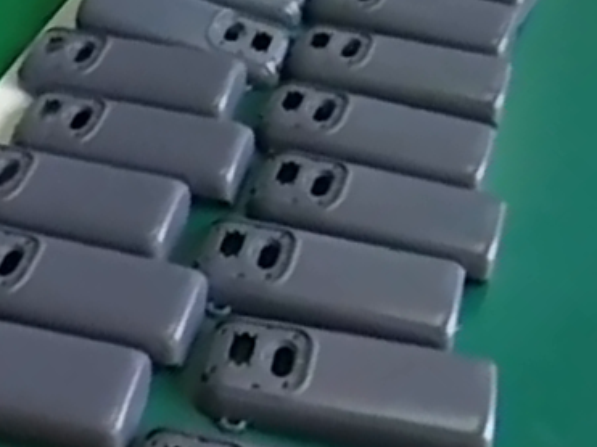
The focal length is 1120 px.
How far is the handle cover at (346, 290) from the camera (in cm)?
44.3
